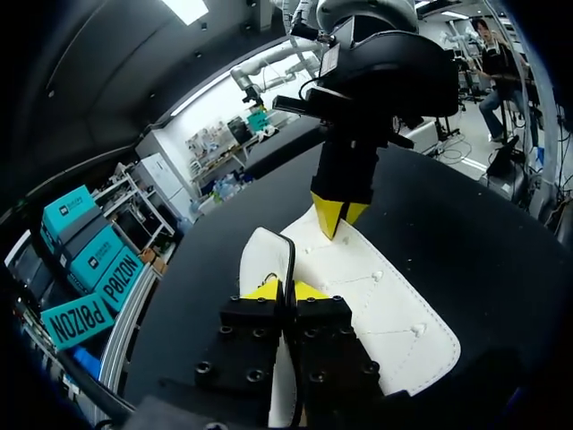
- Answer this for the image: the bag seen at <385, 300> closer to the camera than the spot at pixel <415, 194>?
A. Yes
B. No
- A
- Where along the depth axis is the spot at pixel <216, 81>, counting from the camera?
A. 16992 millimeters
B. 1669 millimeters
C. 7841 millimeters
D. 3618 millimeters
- D
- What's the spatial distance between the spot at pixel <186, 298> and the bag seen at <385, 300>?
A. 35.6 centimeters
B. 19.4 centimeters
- A
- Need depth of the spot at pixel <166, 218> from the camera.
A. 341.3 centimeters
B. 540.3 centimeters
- A
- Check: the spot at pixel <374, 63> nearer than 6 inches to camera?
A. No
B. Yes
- B
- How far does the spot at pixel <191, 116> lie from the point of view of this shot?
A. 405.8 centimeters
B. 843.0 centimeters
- A
